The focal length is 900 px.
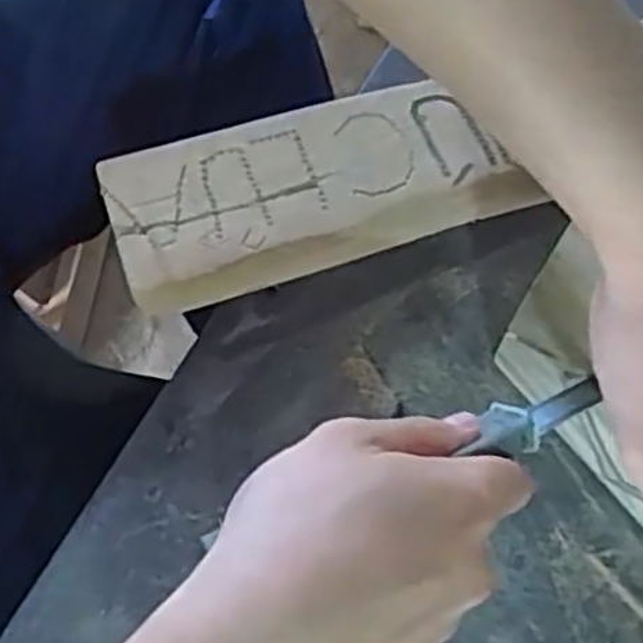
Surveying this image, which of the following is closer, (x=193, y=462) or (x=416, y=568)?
(x=416, y=568)

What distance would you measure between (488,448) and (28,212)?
0.283 m

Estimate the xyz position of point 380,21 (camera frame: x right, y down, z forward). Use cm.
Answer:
(1.7, -8.6, 25.0)

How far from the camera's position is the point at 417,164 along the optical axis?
42.5 centimetres

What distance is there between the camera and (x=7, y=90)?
0.479 m

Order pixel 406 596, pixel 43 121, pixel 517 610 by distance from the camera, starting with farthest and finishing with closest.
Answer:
pixel 43 121, pixel 517 610, pixel 406 596

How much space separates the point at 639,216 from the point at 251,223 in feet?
0.666

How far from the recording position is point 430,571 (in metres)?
0.277

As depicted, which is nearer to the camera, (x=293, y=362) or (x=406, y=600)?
(x=406, y=600)

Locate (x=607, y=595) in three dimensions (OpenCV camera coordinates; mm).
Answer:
(122, 116, 400)

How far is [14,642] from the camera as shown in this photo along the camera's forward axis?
1.257ft

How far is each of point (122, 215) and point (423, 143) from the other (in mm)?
147

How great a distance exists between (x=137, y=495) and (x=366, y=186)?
174mm

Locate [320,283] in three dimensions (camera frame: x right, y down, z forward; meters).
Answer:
(0.000, -0.020, 0.445)

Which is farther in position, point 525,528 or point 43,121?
point 43,121

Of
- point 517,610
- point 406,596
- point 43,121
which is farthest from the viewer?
point 43,121

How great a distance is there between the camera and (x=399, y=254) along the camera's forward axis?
45.0 cm

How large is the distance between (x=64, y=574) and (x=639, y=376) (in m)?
0.256

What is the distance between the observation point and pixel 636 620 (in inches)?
15.64

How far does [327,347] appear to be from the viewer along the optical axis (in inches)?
16.91

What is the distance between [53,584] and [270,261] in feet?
0.544

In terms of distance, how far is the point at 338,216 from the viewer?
41.4cm

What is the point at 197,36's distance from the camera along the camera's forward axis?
502mm
